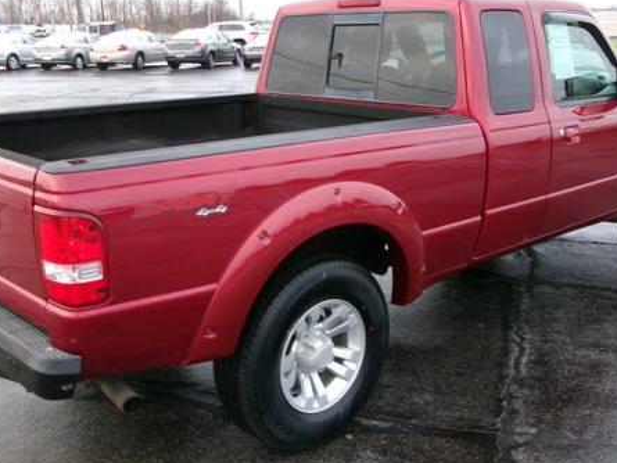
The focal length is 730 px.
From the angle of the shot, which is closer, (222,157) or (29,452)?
(222,157)

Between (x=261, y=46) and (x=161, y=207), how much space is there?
28.0 meters

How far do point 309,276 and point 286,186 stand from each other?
0.42 metres

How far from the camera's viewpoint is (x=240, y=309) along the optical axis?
111 inches

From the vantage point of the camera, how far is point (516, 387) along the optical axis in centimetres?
380

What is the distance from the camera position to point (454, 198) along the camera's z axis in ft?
11.9

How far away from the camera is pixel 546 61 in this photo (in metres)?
4.17

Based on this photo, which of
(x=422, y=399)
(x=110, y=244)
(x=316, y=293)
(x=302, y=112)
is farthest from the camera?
(x=302, y=112)

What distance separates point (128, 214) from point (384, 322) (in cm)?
148

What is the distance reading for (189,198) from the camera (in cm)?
256

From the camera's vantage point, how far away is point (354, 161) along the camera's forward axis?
10.2 feet

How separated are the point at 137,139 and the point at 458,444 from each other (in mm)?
2687

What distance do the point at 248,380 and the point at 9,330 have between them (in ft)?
3.04

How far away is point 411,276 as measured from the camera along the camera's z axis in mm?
3529

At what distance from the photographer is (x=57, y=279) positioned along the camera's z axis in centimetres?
245

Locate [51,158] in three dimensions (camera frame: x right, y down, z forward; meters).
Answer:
(-1.49, -0.42, 4.24)

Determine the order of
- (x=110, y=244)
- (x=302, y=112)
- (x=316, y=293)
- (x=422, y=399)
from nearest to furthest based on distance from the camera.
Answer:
(x=110, y=244), (x=316, y=293), (x=422, y=399), (x=302, y=112)

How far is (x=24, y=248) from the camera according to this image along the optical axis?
258 cm

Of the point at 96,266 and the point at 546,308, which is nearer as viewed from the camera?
the point at 96,266

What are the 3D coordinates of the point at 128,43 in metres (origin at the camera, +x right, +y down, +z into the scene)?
(-7.42, -7.74, 30.01)

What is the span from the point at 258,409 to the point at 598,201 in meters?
2.84

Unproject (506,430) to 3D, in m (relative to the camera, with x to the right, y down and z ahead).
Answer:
(0.92, 0.92, 3.40)

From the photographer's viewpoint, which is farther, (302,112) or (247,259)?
(302,112)
